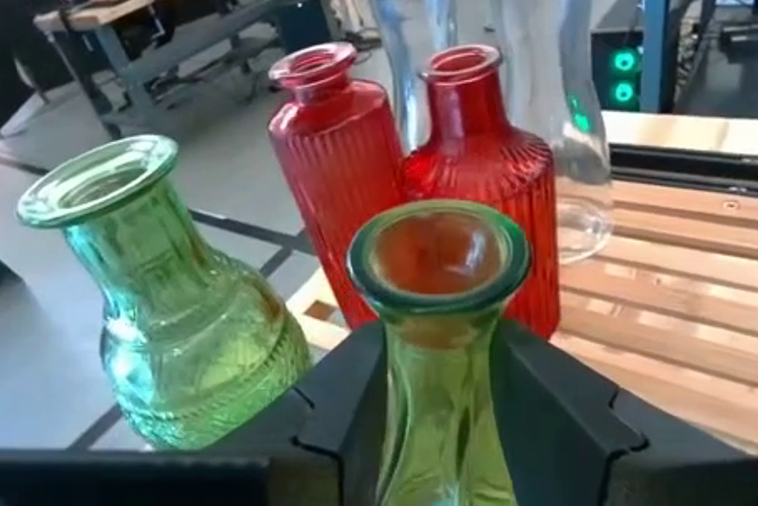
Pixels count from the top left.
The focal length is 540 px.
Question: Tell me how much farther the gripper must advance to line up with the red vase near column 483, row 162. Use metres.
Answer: 0.098 metres along the approach axis.

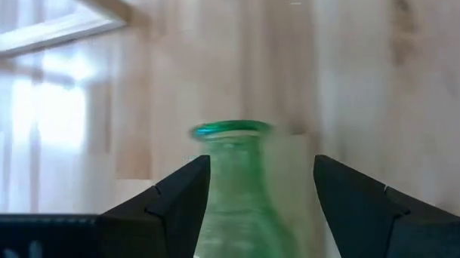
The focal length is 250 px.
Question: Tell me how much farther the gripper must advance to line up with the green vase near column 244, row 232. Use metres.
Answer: 0.027 metres along the approach axis.

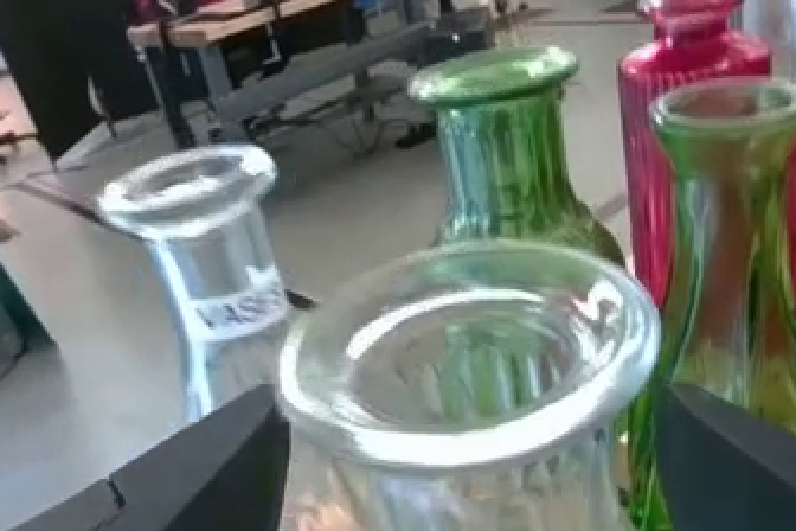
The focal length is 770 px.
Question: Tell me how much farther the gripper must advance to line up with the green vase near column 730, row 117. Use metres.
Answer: 0.081 metres along the approach axis.

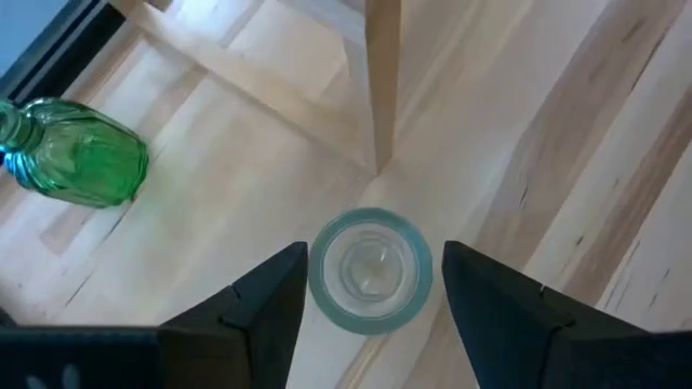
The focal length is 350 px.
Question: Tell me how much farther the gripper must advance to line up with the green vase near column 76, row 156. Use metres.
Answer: 0.118 metres along the approach axis.

